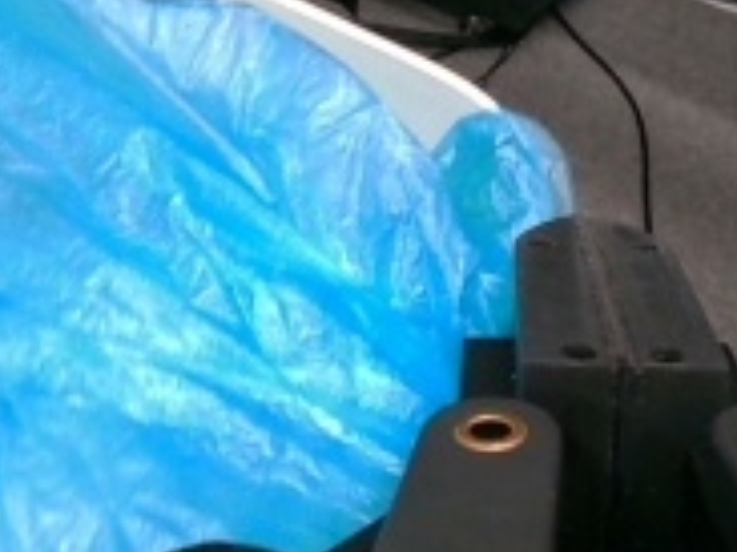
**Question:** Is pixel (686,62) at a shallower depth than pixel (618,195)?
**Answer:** no

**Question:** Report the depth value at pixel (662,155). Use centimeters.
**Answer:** 148 cm

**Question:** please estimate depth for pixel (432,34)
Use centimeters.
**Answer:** 169 cm

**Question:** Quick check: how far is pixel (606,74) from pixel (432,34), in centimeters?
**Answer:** 35 cm

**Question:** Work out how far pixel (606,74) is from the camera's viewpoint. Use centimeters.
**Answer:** 164 cm

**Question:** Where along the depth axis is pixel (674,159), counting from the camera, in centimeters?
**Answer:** 148 cm

